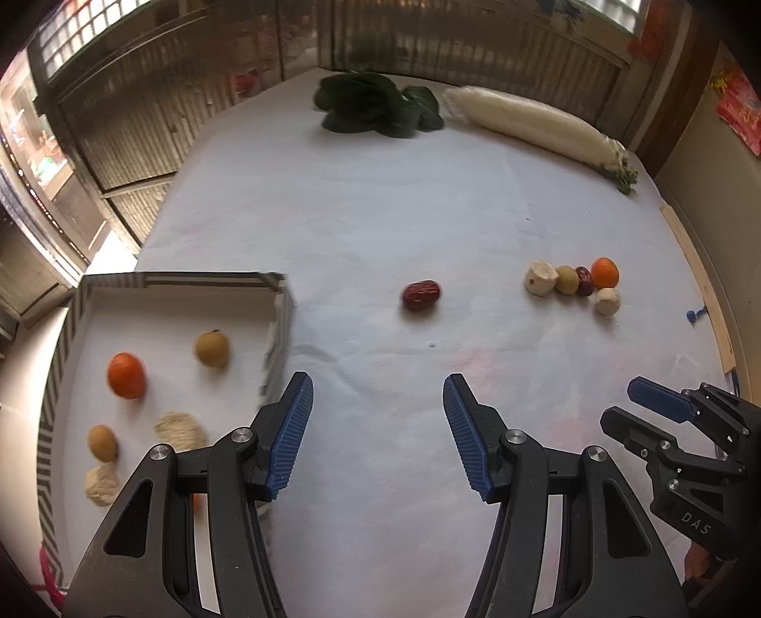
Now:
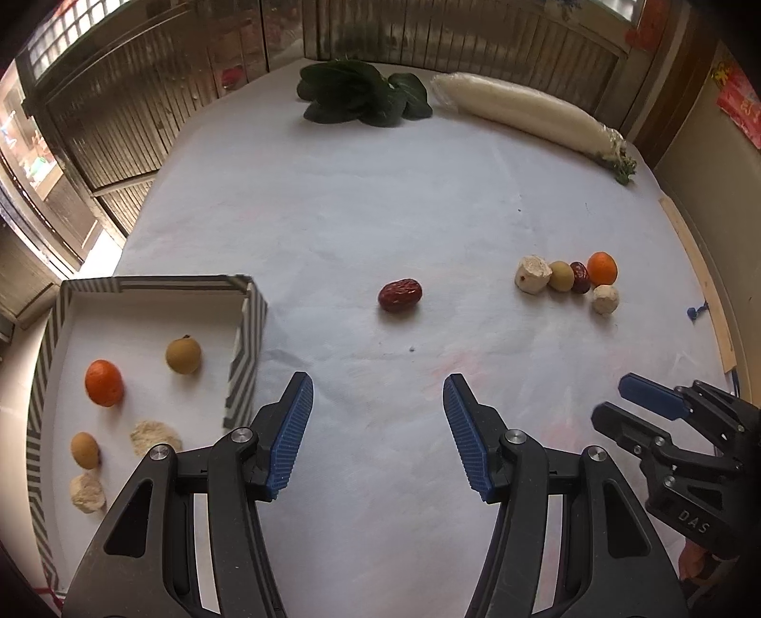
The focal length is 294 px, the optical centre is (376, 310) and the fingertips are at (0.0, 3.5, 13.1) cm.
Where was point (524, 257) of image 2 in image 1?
[532, 261]
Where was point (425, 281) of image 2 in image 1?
[443, 282]
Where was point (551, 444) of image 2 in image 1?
[553, 443]
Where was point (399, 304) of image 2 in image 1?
[420, 303]
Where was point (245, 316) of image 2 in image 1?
[279, 311]
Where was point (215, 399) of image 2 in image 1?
[243, 391]
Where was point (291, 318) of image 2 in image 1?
[319, 315]
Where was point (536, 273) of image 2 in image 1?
[544, 276]
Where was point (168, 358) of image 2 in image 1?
[196, 351]
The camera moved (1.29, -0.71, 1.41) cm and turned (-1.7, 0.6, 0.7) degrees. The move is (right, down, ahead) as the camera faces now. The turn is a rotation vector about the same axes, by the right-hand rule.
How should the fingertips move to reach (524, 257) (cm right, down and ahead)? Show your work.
In image 1: (532, 261)
Lens distortion: too large to triangulate
Depth by eye ≈ 19.9 cm
Right of the camera ≈ 11.1 cm
Down from the camera ≈ -4.0 cm
From the fingertips = (right, down, depth) - fingertips = (11.1, -4.0, 19.9) - (0.0, 3.5, 13.1) = (11.1, -7.5, 6.8) cm
Would closing now pinch that exact spot? no
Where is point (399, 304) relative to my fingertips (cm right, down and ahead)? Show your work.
In image 1: (420, 303)
Lens distortion: small
With the camera's turn undone = (420, 303) rotated by (1.7, -0.6, -0.7) degrees = (417, 294)
Parallax in x = 417 - 399 = 18 px
Pixels from centre = 417 - 376 = 41 px
Depth = (focal length · move right - pixels from centre · move ahead) / parallax = (294 · 1.29 - 41 · 1.41) / 18 = (379.26 - 57.81) / 18 = 321.45 / 18 = 17.9 cm
Right of the camera = (x - centre x) · depth / focal length = (399 - 376) · 17.9 / 294 = 1.4 cm
Down from the camera = (y - centre y) · depth / focal length = (304 - 310) · 17.9 / 294 = -0.4 cm
From the fingertips = (right, down, depth) - fingertips = (1.4, -0.4, 17.9) - (0.0, 3.5, 13.1) = (1.4, -3.9, 4.8) cm
Would closing now pinch that exact spot? no
